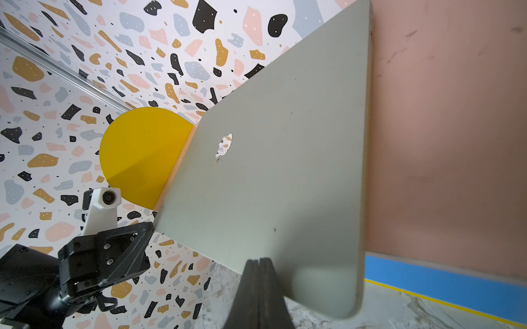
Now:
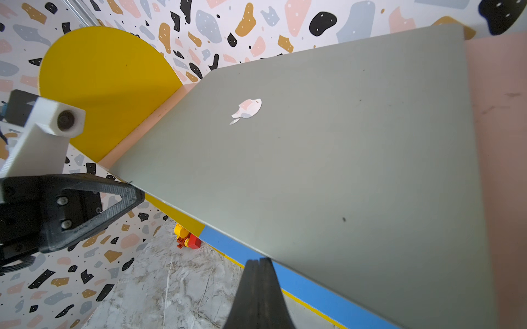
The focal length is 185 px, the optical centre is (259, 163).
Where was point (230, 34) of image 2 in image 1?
[214, 68]
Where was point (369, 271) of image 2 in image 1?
[300, 222]
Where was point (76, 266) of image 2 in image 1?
[170, 294]
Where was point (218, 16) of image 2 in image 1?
[200, 59]
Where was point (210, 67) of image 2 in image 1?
[211, 99]
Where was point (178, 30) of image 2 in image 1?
[178, 84]
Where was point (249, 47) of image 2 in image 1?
[232, 70]
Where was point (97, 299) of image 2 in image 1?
[193, 318]
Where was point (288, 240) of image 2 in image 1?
[257, 220]
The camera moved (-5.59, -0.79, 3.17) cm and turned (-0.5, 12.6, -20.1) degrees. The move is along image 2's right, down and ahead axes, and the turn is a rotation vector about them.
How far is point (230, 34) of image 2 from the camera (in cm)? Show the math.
In image 1: (214, 68)
Lens distortion: small, but non-square pixels can throw off triangulation
Depth by eye: about 35.0 cm
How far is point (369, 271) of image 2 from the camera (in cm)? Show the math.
In image 1: (300, 222)
Lens distortion: small, but non-square pixels can throw off triangulation
Depth by eye: about 7.4 cm
